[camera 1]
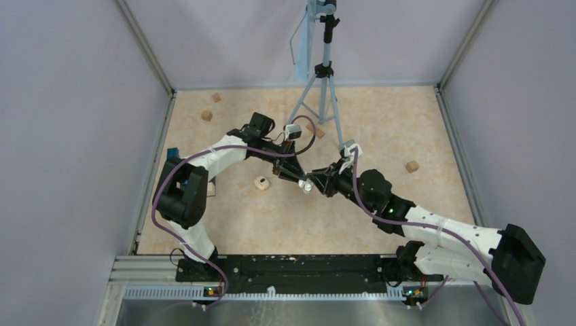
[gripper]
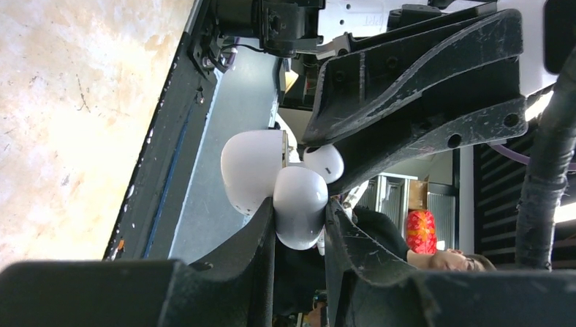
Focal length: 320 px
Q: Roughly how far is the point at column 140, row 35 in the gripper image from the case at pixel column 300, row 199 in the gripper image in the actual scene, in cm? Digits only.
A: 28.5
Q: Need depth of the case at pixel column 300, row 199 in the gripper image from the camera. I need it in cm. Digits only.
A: 12.3
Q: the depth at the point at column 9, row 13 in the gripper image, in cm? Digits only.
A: 19.8
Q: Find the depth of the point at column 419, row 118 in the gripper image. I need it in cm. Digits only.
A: 16.6
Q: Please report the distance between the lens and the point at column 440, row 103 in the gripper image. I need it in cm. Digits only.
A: 16.8
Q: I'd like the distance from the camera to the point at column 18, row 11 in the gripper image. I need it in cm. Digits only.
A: 20.3
